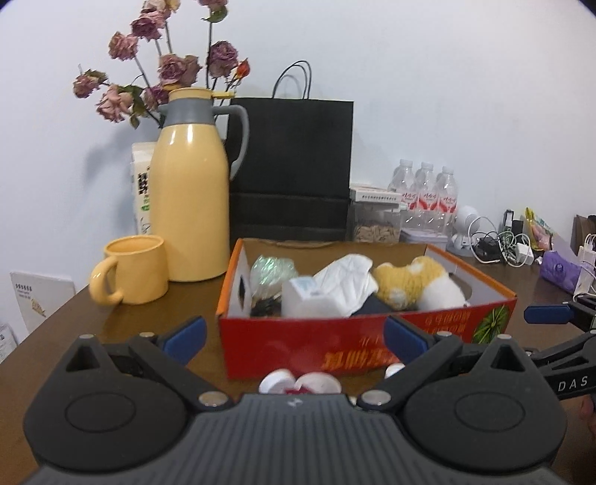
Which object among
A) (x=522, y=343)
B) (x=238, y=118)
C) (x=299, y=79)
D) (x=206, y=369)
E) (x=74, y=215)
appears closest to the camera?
(x=206, y=369)

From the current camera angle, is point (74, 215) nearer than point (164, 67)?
No

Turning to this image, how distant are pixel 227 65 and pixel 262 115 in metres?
0.133

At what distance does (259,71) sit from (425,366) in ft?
2.275

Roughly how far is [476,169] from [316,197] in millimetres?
513

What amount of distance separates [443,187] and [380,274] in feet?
1.543

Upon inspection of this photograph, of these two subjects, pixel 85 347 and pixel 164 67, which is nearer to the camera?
pixel 85 347

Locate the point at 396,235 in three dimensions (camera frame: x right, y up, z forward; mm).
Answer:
(215, 28, 567)

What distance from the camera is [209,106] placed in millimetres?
400

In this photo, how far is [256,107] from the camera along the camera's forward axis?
512mm

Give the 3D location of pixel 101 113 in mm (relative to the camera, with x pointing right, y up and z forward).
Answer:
(-354, 246, 371)

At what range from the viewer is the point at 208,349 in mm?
275

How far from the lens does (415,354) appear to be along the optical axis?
0.342 ft

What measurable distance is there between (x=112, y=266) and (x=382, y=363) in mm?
343

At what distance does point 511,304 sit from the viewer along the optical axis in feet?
0.814

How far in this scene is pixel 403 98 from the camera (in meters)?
0.603

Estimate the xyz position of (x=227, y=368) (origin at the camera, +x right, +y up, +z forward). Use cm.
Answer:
(-6.1, -10.7, 22.7)

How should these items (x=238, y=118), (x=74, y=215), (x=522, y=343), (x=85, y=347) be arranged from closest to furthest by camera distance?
(x=85, y=347)
(x=522, y=343)
(x=238, y=118)
(x=74, y=215)

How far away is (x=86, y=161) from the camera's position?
0.602m

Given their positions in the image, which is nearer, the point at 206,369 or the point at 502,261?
the point at 206,369

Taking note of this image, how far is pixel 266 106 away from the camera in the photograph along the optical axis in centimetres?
51.2

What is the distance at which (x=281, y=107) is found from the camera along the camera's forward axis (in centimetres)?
51.2

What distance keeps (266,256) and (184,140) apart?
0.736ft
